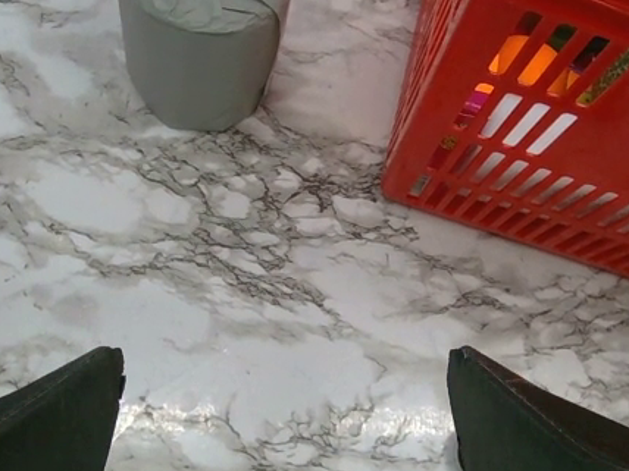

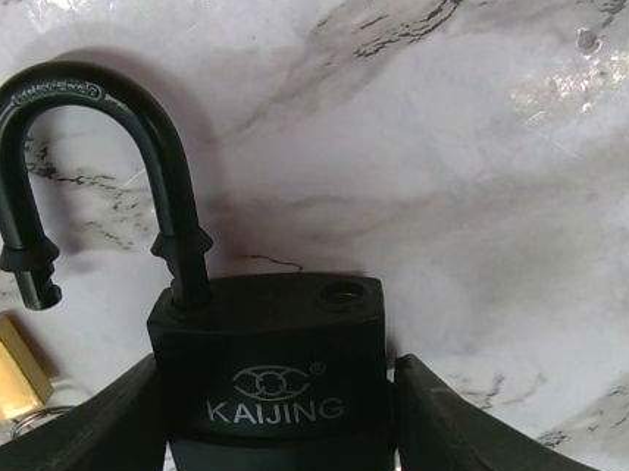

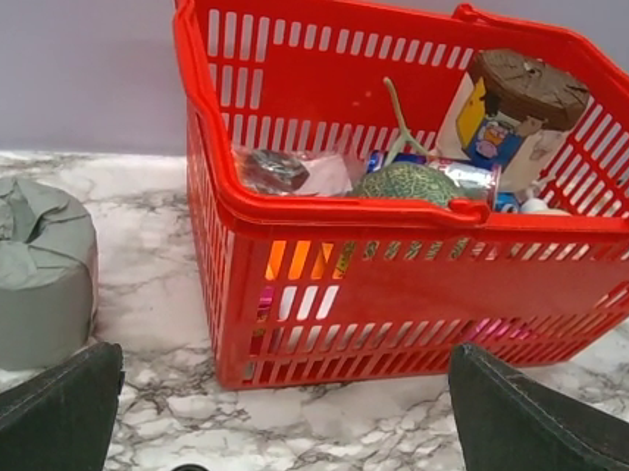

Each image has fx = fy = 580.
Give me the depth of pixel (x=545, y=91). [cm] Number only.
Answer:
56.8
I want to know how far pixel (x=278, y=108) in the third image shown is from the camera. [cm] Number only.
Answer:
60.6
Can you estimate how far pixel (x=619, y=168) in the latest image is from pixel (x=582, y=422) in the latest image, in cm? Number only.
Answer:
56.3
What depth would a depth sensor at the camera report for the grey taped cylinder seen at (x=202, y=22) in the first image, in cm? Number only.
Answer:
32.8
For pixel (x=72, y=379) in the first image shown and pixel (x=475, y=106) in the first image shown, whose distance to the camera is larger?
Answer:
pixel (x=475, y=106) in the first image shown
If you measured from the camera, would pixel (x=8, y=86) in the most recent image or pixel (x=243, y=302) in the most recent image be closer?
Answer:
pixel (x=243, y=302) in the most recent image
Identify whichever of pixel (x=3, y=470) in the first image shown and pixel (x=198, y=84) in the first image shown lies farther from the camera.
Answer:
pixel (x=198, y=84) in the first image shown
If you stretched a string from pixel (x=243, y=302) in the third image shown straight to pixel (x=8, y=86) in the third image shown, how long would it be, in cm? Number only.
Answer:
39.8
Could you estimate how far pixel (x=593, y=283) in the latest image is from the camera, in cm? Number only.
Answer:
47.1
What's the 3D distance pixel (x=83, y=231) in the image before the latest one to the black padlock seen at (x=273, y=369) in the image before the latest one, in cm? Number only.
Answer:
5.7
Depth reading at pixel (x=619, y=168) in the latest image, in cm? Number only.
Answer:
58.0
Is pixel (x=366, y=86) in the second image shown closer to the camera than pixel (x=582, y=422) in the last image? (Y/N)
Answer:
N
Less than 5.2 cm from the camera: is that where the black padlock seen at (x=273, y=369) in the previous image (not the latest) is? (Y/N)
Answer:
N
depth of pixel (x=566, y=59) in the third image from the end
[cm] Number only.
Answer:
25.5
